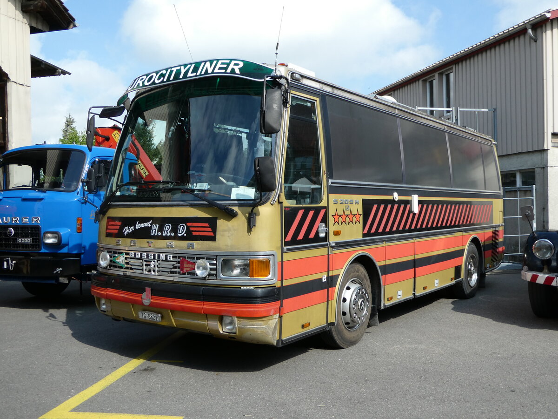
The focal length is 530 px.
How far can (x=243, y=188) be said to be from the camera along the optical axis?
4.86 metres

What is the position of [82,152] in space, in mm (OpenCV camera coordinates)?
(-3069, -883, 8258)

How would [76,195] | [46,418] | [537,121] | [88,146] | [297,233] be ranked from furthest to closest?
[537,121] → [76,195] → [88,146] → [297,233] → [46,418]

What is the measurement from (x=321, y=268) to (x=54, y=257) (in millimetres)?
4463

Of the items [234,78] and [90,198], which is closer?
[234,78]

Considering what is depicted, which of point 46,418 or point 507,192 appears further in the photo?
point 507,192

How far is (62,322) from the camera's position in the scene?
7367 mm

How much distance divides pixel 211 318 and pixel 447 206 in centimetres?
514

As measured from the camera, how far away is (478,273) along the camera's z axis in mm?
9930

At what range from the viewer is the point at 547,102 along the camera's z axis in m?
14.5

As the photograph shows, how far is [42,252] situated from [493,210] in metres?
8.48

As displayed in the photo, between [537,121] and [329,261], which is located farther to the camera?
[537,121]

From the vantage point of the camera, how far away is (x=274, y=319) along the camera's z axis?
4805mm

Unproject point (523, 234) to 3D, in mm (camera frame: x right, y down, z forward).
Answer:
(7030, 714, 15180)

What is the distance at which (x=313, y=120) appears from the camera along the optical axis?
5559mm

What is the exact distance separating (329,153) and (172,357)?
2784mm

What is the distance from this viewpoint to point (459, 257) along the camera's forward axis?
9.09 meters

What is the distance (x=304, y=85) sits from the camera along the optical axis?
5426 mm

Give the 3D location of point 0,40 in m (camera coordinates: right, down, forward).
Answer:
(-8.66, -5.26, 16.45)

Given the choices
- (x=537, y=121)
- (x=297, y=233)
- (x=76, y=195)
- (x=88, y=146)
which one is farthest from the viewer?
(x=537, y=121)

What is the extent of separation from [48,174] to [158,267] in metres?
4.20

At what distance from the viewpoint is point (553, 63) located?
14547mm

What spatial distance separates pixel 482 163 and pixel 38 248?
27.1 ft
